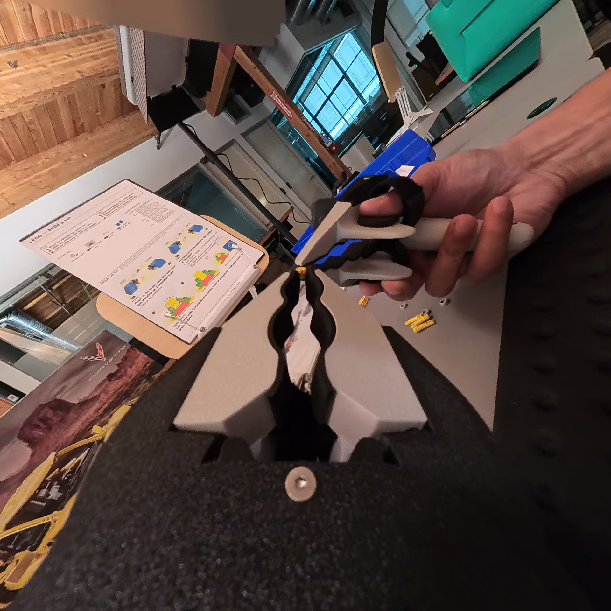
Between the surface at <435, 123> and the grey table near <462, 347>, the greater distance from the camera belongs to the surface at <435, 123>.
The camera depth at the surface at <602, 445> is 10.4 cm.
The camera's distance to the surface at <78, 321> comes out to 377.6 cm.
